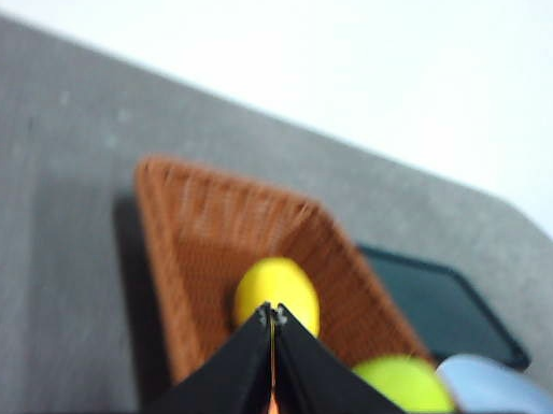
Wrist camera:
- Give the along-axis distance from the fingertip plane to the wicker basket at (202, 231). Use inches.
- 11.0 in
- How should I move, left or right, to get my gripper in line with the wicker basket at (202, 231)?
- Left
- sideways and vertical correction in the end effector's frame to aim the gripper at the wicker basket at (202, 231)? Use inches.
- Left by 2.4 in; down by 3.4 in
